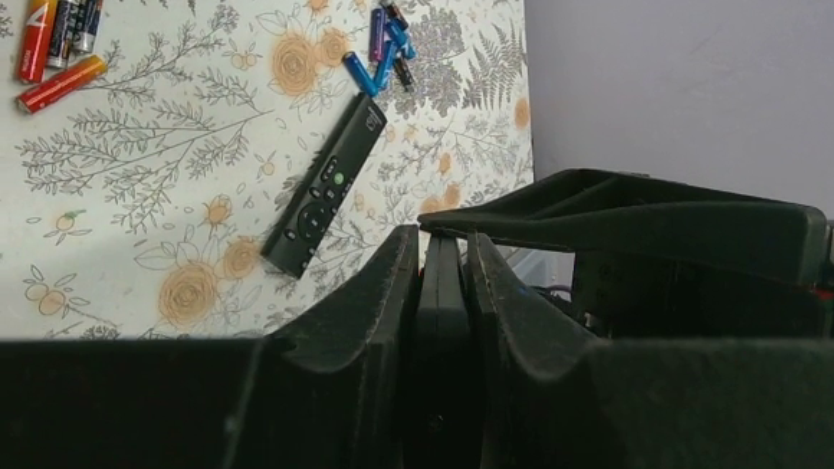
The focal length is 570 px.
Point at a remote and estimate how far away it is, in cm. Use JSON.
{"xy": [296, 235], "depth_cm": 40.9}
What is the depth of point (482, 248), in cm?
12.3
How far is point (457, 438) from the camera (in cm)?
9.0
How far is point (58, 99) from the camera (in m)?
0.28
